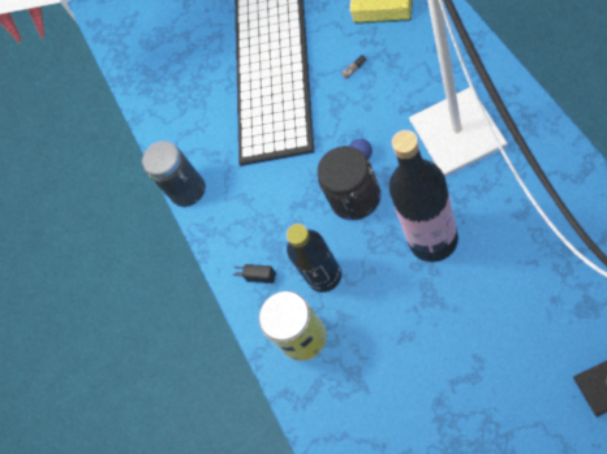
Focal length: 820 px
<question>What's the distance from my viewpoint to the jar seen at x=173, y=173? Roughly is fine.</question>
<answer>Roughly 1.3 m</answer>
<question>Tell me the distance from the viewpoint to the charger seen at x=257, y=273. Roughly is fine.</question>
<answer>Roughly 1.3 m</answer>
<question>Which one's nearer, the sponge seen at x=382, y=0 or the bottle seen at x=313, y=258?</question>
<answer>The bottle</answer>
